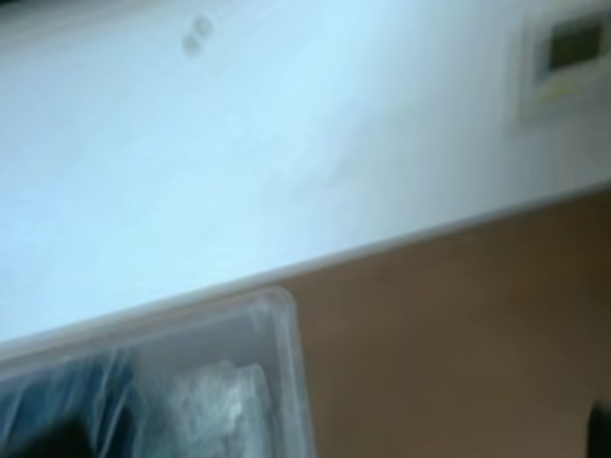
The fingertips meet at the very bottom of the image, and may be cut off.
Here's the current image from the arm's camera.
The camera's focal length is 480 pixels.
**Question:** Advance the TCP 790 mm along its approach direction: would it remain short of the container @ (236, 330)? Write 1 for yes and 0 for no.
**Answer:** 0

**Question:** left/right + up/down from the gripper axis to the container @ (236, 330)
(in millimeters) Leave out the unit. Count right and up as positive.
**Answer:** [-84, -188]

